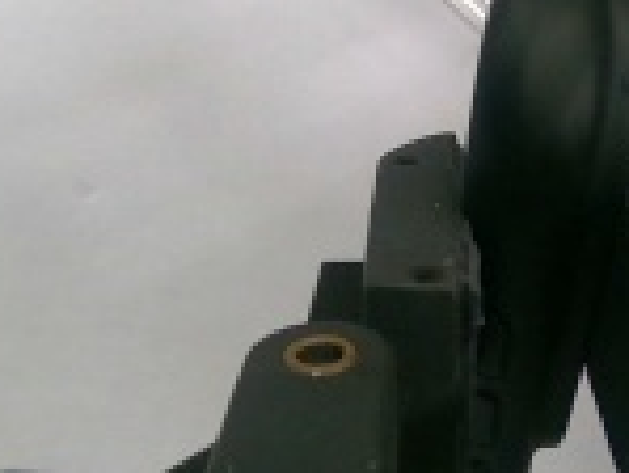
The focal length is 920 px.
Input: In this picture, how far from the camera is the thin case at pixel (555, 78)?
Output: Roughly 8.1 cm
Input: Okay, pixel (352, 221) versus pixel (154, 352): which one's closer to the camera?
Output: Pixel (154, 352)
Input: i need the depth for pixel (445, 466)
Output: Roughly 8.0 cm
Input: Which has the larger depth value, pixel (56, 19) or pixel (145, 394)?
Output: Pixel (56, 19)
Input: is pixel (213, 69) behind pixel (107, 453) depth-wise
Answer yes or no.
Output: Yes
Input: How far does the thin case at pixel (555, 78) sit from pixel (213, 69)?
Output: Roughly 22.2 cm
